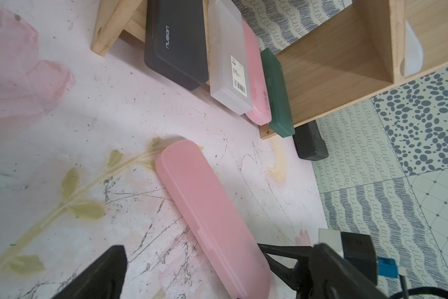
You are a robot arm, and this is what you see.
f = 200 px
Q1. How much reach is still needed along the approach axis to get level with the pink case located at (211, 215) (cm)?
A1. 12.1 centimetres.

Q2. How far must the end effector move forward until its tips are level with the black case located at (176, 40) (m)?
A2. 0.164 metres.

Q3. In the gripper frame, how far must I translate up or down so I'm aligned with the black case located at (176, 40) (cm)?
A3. Up 8.5 centimetres.

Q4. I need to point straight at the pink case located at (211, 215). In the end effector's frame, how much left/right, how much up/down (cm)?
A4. Left 0.9 centimetres, down 9.8 centimetres.

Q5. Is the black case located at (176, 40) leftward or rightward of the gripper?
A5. Left.

